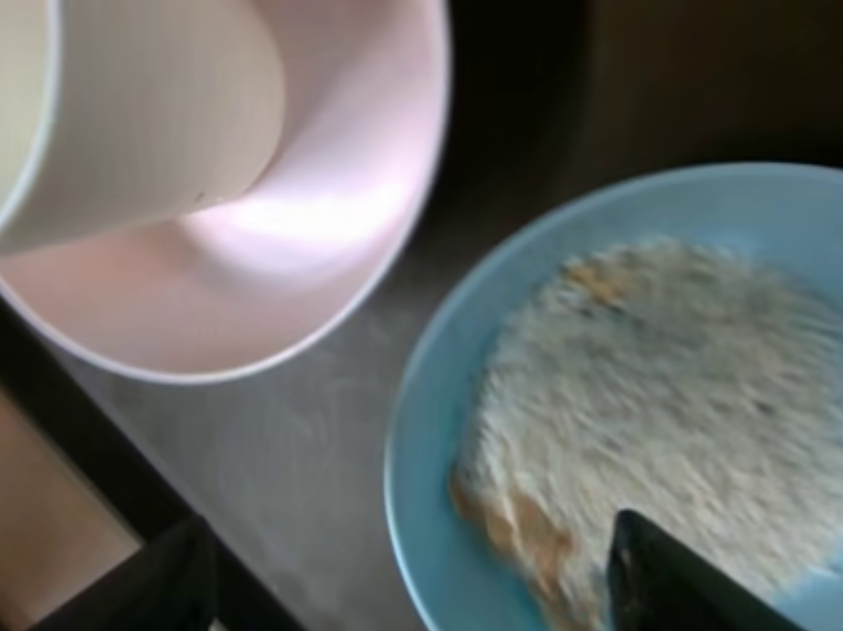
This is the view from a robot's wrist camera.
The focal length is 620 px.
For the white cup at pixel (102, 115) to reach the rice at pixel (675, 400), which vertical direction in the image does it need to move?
down

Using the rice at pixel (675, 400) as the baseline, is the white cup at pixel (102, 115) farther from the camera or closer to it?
closer

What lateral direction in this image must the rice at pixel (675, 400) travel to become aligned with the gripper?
left

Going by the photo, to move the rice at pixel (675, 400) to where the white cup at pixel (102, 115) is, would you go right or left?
left

